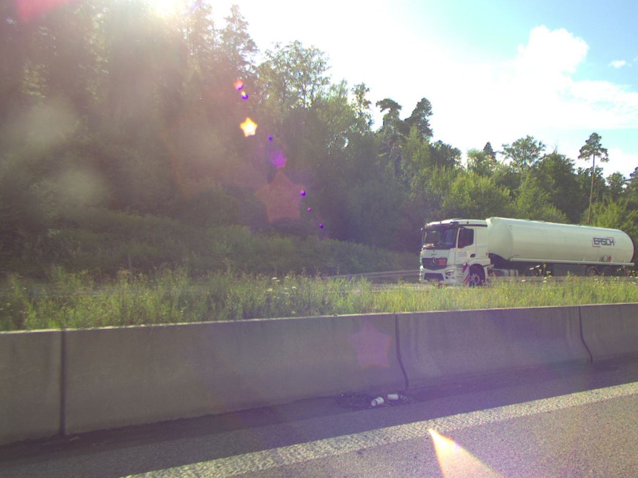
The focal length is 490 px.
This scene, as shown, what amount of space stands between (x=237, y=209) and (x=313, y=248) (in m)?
10.7

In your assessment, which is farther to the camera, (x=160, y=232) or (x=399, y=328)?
(x=160, y=232)

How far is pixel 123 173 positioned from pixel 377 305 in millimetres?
31979

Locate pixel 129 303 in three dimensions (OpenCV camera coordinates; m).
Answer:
(-1.86, 0.61, 4.86)

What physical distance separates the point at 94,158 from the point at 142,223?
28.6 feet

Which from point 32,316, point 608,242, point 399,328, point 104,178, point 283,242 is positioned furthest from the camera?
point 104,178

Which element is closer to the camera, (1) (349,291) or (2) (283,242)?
(1) (349,291)

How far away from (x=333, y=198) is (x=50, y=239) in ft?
97.4

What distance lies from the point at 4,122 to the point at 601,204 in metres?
53.7

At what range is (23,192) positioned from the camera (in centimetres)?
2459

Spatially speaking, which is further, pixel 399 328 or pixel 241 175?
pixel 241 175

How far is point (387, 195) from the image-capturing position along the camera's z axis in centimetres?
5199

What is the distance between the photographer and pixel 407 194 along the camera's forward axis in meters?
57.5

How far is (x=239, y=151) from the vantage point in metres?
49.6

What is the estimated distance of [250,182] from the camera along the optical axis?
43136mm

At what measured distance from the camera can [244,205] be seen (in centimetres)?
4118

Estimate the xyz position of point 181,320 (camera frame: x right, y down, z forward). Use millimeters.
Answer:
(-1313, 759, 4747)

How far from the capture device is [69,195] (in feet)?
107

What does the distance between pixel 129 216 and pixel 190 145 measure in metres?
18.9

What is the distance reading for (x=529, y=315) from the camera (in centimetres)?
694

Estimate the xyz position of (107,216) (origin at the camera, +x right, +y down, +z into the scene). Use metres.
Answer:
(-12.16, -1.23, 28.85)

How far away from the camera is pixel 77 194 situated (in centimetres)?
3268

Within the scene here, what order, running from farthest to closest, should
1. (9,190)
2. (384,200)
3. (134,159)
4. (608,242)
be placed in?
(384,200) → (134,159) → (608,242) → (9,190)
